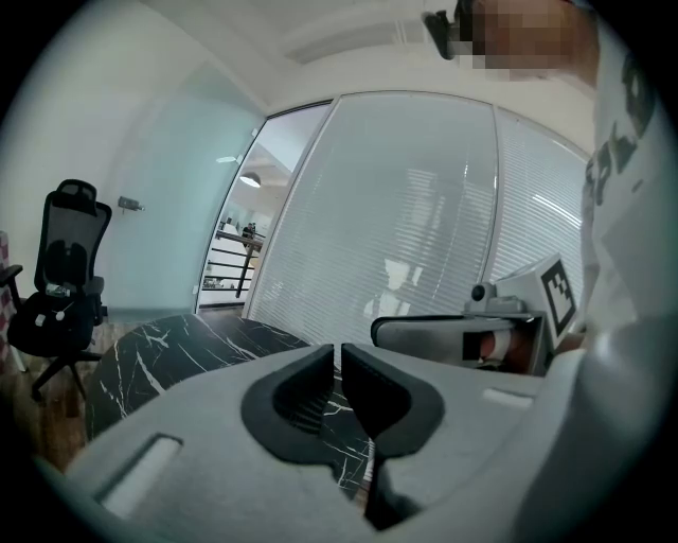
Now find how far point x=366, y=204 is from point x=372, y=149.
A. 368 millimeters
B. 221 millimeters

A

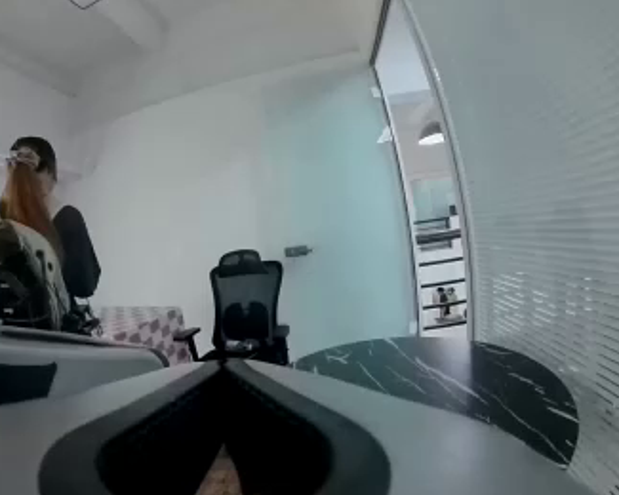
Now find how far point x=379, y=39 is from point x=231, y=56.
A. 841 millimeters
B. 1259 millimeters
C. 1884 millimeters

B

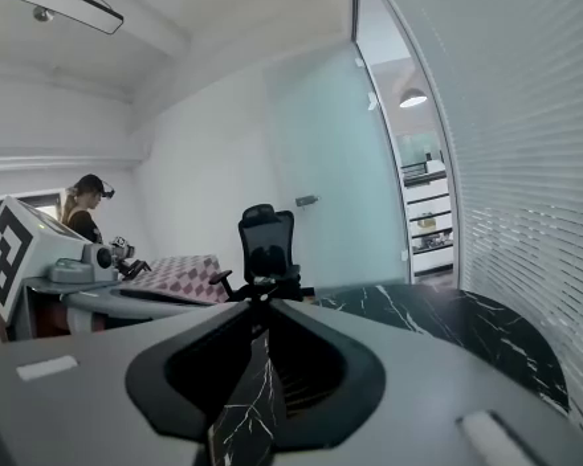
Now find how far point x=342, y=223 is from point x=227, y=29.
A. 1168 millimeters
B. 551 millimeters
C. 2476 millimeters

C

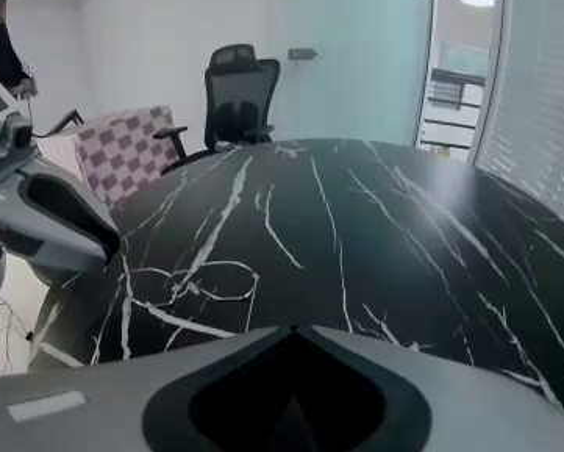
Now find how far point x=246, y=347 is from point x=350, y=213.
A. 151 millimeters
B. 265 millimeters
C. 465 millimeters

B

